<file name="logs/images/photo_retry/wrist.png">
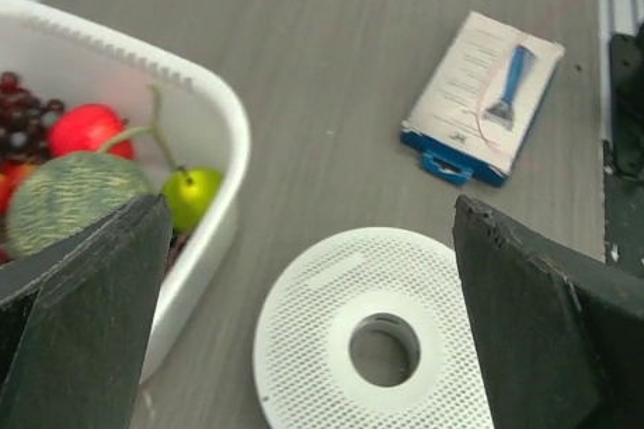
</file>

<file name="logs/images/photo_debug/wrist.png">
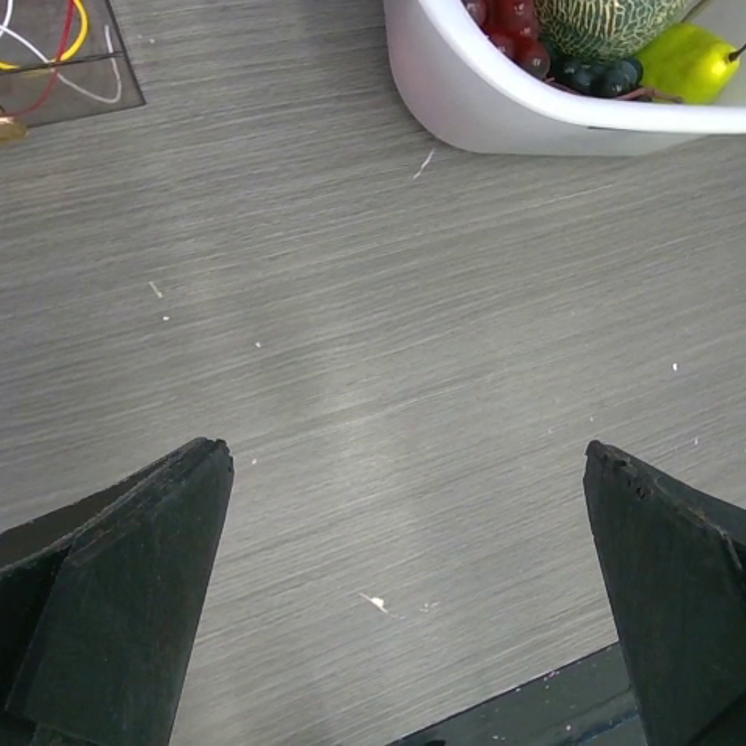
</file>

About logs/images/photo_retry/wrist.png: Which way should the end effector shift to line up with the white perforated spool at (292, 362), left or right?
left
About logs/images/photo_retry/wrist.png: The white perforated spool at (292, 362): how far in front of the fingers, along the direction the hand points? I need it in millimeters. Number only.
54
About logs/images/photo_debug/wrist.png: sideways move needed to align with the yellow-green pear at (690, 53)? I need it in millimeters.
168 to the right
